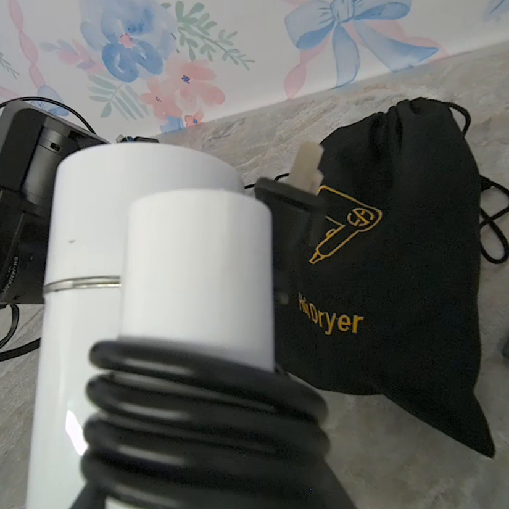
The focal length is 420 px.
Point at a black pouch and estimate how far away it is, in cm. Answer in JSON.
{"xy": [377, 319], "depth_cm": 27.7}
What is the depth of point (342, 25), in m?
0.51
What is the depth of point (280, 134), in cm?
59.1
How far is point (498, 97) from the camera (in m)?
0.44
